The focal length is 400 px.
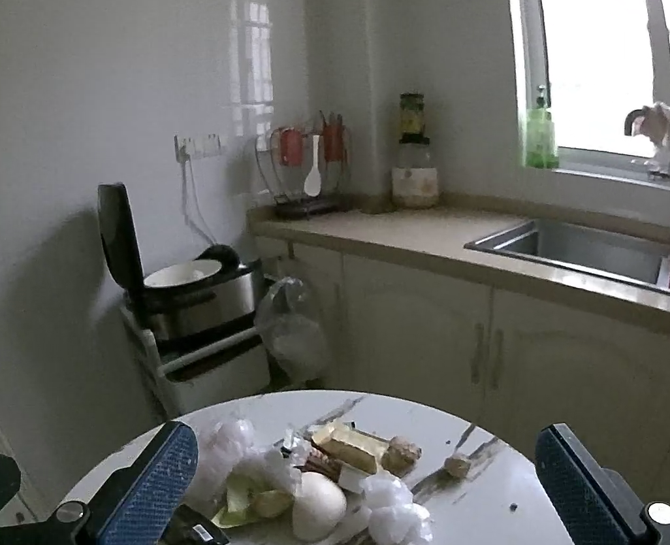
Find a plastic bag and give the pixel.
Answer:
(292, 329)

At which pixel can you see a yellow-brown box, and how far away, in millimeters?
[358,452], 379 millimeters

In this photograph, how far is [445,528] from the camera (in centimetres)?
29.7

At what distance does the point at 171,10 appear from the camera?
98.0cm

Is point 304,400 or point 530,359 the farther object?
point 530,359

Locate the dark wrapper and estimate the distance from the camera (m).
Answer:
[193,534], 0.295 m

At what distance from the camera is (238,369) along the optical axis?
1.04 m

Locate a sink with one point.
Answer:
(582, 247)

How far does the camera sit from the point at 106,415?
104.1 centimetres

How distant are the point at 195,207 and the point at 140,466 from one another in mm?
1188

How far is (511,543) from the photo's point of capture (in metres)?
0.27

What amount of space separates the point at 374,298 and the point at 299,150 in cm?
55.5

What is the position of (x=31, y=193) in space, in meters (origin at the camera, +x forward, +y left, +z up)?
(0.833, 0.804, 0.233)

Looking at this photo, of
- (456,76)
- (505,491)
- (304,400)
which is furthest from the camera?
(456,76)

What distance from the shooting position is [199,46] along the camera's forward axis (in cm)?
107.4

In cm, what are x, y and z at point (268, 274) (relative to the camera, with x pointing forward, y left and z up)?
(120.1, 19.9, -0.3)

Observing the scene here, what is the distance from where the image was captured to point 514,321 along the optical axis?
2.256ft

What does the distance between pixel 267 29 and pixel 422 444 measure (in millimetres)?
1359

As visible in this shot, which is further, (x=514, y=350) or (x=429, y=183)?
(x=429, y=183)

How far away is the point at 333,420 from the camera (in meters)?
0.47

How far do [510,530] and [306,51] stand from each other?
4.934 feet
